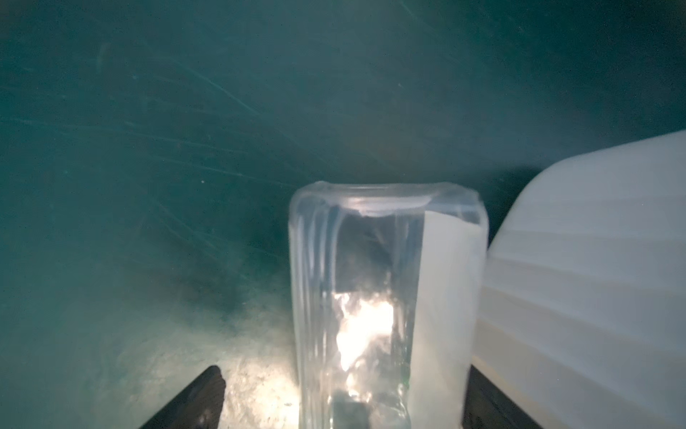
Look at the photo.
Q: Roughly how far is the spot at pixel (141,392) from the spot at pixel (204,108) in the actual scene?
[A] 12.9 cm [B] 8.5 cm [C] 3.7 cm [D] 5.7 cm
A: A
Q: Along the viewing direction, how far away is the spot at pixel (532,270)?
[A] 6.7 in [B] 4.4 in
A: B
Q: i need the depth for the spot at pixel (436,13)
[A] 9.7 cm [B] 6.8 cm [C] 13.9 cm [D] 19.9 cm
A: C
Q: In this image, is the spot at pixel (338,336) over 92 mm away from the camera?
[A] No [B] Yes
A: B
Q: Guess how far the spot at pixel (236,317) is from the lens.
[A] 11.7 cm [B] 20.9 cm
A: A
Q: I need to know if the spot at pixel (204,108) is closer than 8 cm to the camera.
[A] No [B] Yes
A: A
